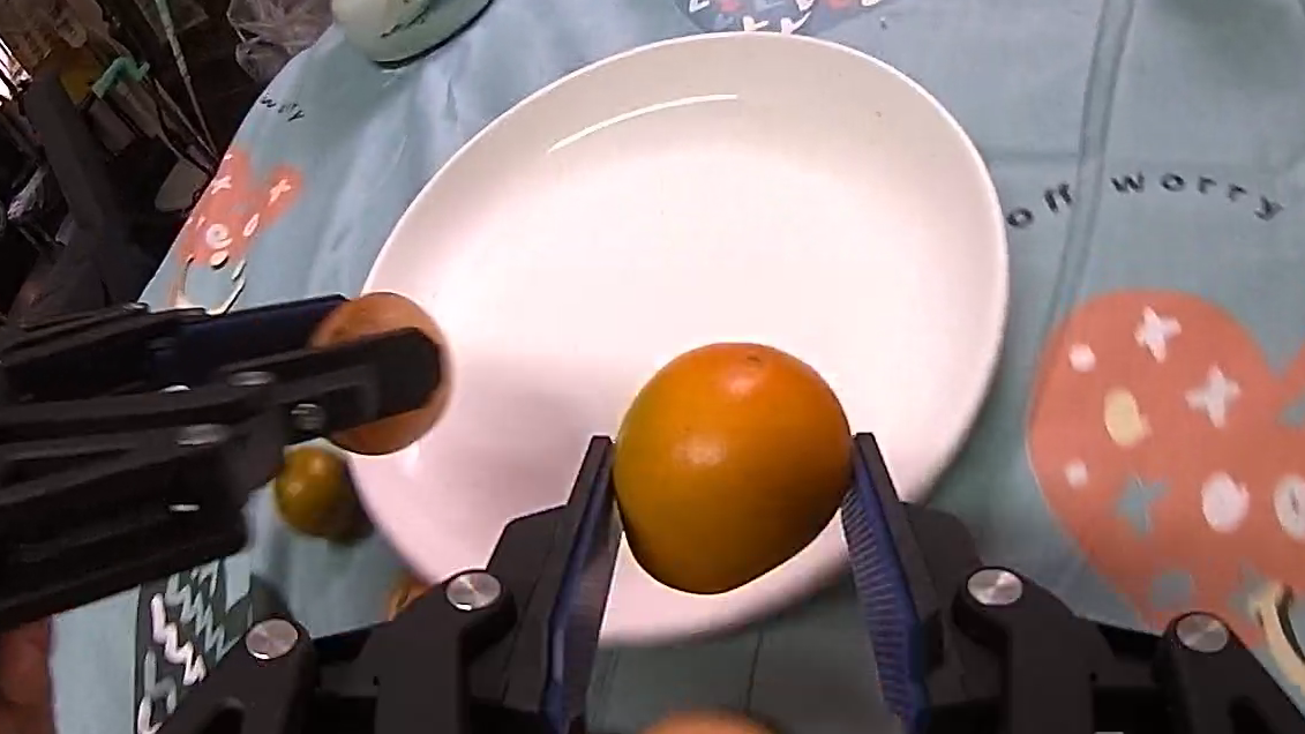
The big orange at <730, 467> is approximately 38mm in width.
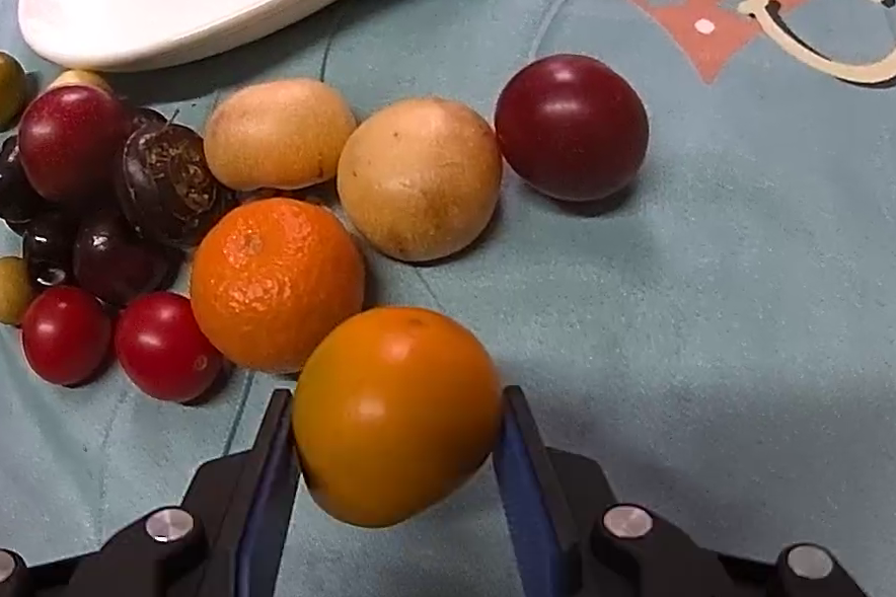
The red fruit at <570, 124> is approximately 40mm in width.
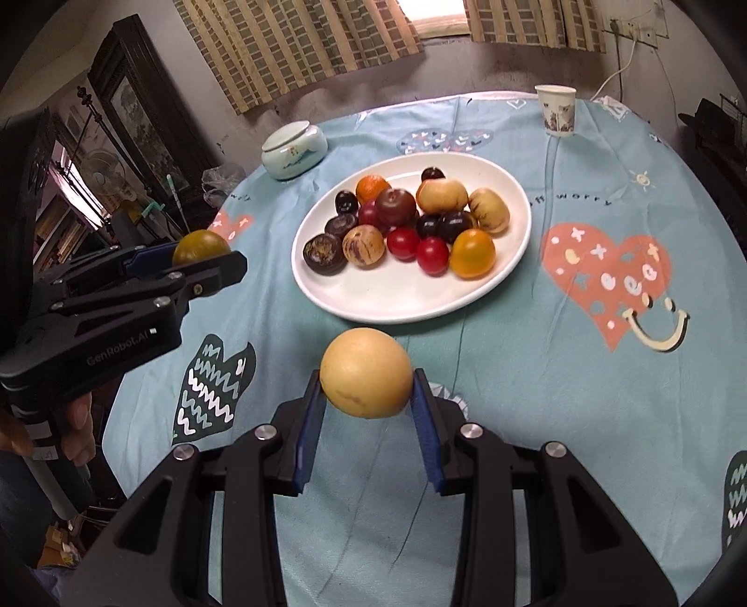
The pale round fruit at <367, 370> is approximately 36mm in width.
